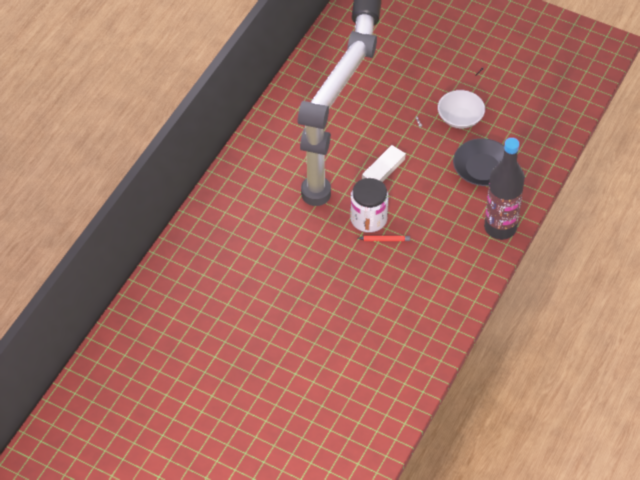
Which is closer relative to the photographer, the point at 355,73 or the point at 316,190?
the point at 316,190

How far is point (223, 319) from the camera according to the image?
12.132 feet

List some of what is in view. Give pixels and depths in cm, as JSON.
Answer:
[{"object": "plate", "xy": [478, 160], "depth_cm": 395.1}, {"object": "jar", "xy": [369, 205], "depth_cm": 375.2}]

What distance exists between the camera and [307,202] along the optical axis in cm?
387.4

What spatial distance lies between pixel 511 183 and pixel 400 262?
1.046ft

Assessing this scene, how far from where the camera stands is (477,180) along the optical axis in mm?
3912

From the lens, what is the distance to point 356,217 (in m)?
3.803

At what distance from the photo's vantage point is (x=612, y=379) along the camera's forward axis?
454.5 cm

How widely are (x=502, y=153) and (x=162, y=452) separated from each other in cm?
109.4

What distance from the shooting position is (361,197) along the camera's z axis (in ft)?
12.339

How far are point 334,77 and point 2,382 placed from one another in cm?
98.8

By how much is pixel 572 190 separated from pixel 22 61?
175.0cm

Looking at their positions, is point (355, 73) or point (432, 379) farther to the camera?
point (355, 73)

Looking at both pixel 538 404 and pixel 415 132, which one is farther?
pixel 538 404

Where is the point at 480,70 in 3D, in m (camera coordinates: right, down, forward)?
(0.394, -0.416, 4.116)

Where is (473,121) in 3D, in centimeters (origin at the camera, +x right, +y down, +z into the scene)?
(36.8, -28.4, 401.6)

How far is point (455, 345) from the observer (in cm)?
365.5

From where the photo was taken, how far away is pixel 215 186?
3.916 m
